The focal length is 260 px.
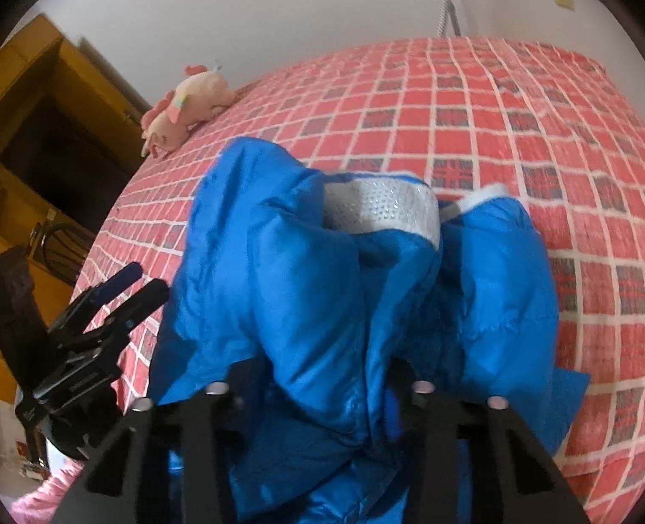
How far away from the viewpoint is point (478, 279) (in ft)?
0.356

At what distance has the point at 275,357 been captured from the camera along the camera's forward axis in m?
0.085

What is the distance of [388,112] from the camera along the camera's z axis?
0.294 metres

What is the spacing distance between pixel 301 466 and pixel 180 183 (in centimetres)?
53.1

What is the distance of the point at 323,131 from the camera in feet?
1.067

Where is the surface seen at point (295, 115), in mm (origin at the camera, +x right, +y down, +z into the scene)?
(-45, -246, 385)

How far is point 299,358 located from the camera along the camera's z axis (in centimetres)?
8.1

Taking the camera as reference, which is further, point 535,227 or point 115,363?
point 535,227

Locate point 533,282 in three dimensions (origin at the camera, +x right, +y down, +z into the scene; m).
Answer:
(0.097, 0.008, 0.090)

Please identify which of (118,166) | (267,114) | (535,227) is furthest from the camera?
(118,166)

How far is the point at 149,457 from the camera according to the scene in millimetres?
40

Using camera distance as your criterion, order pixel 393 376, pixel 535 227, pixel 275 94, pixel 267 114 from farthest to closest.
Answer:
pixel 275 94 → pixel 267 114 → pixel 535 227 → pixel 393 376

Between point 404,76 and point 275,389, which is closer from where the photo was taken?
point 275,389

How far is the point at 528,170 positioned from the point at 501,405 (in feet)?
0.763

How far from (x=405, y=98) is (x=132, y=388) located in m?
0.553

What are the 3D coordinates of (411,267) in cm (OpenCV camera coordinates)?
(3.7, 0.2, 10.2)

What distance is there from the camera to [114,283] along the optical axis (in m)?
0.183

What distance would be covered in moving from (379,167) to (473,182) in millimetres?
98

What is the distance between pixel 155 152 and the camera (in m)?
0.598

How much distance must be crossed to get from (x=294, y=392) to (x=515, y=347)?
0.310 ft

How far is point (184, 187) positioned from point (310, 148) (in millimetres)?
273

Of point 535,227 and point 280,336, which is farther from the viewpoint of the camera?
point 535,227

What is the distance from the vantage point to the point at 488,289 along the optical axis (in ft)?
0.337
